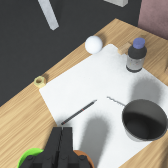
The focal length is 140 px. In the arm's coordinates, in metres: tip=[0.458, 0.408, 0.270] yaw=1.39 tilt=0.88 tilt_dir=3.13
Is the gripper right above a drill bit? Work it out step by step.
Drill bit: at (116, 102)
Going straight down, the gripper lands at: (91, 154)
Offset right in the image ≈ 0.083 m
Offset up in the image ≈ 0.138 m
Image right, in the arm's axes = (cos(yaw), sin(yaw)) = (cos(1.39), sin(1.39)) = (0.180, 0.984)
Image up, in the arm's axes = (-sin(yaw), cos(yaw)) = (-0.984, 0.180)
Move = offset right × image right + offset up × image up = 0.083 × (0.180, 0.984) + 0.138 × (-0.984, 0.180) = (-0.121, 0.107) m
Goal = tip + move = (0.458, 0.408) + (-0.121, 0.107) = (0.337, 0.515) m
Distance to move = √((-0.121)² + 0.107²) = 0.162 m
Lined up (within 0.02 m)? 0.162 ≥ 0.02, so no
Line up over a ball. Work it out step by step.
Ball: at (93, 44)
Going straight down, the gripper lands at: (91, 154)
Offset right in the image ≈ 0.034 m
Offset up in the image ≈ 0.343 m
Image right, in the arm's axes = (cos(yaw), sin(yaw)) = (cos(1.39), sin(1.39)) = (0.180, 0.984)
Image up, in the arm's axes = (-sin(yaw), cos(yaw)) = (-0.984, 0.180)
Move = offset right × image right + offset up × image up = 0.034 × (0.180, 0.984) + 0.343 × (-0.984, 0.180) = (-0.331, 0.095) m
Goal = tip + move = (0.458, 0.408) + (-0.331, 0.095) = (0.127, 0.503) m
Distance to move = √((-0.331)² + 0.095²) = 0.344 m
Lined up to begin with (within 0.02 m)? 0.344 ≥ 0.02, so no
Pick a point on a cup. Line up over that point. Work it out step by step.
Cup: at (144, 121)
Going straight down, the gripper lands at: (91, 154)
Offset right in the image ≈ 0.147 m
Offset up in the image ≈ 0.076 m
Image right, in the arm's axes = (cos(yaw), sin(yaw)) = (cos(1.39), sin(1.39)) = (0.180, 0.984)
Image up, in the arm's axes = (-sin(yaw), cos(yaw)) = (-0.984, 0.180)
Move = offset right × image right + offset up × image up = 0.147 × (0.180, 0.984) + 0.076 × (-0.984, 0.180) = (-0.048, 0.158) m
Goal = tip + move = (0.458, 0.408) + (-0.048, 0.158) = (0.410, 0.566) m
Distance to move = √((-0.048)² + 0.158²) = 0.165 m
Lined up to begin with (within 0.02 m)? 0.165 ≥ 0.02, so no
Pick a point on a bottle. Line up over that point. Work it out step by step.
Bottle: at (136, 55)
Going straight down, the gripper lands at: (91, 154)
Offset right in the image ≈ 0.154 m
Offset up in the image ≈ 0.243 m
Image right, in the arm's axes = (cos(yaw), sin(yaw)) = (cos(1.39), sin(1.39)) = (0.180, 0.984)
Image up, in the arm's axes = (-sin(yaw), cos(yaw)) = (-0.984, 0.180)
Move = offset right × image right + offset up × image up = 0.154 × (0.180, 0.984) + 0.243 × (-0.984, 0.180) = (-0.211, 0.195) m
Goal = tip + move = (0.458, 0.408) + (-0.211, 0.195) = (0.247, 0.603) m
Distance to move = √((-0.211)² + 0.195²) = 0.287 m
Lined up to begin with (within 0.02 m)? 0.287 ≥ 0.02, so no
